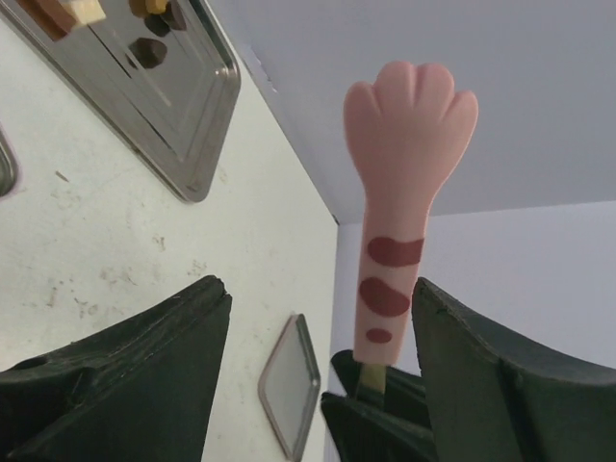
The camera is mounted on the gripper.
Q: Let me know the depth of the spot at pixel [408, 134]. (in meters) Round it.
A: 0.13 meters
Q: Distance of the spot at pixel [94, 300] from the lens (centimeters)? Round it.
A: 36 centimeters
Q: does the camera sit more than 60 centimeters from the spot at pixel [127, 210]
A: no
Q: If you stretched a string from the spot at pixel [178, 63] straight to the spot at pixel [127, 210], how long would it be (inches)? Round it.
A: 8 inches
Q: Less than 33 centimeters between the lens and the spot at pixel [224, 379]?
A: no
